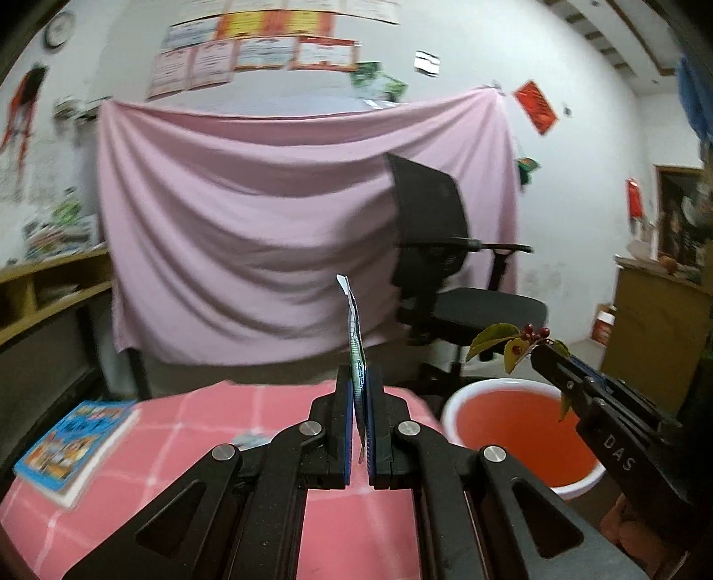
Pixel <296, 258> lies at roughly 98.4 cm from the camera.
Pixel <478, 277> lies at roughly 118.3 cm from the camera.
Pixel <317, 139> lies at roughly 93.9 cm from the camera.
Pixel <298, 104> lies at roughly 92.2 cm from the camera.
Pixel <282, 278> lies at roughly 99.1 cm from the camera.
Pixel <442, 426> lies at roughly 32.8 cm from the camera.
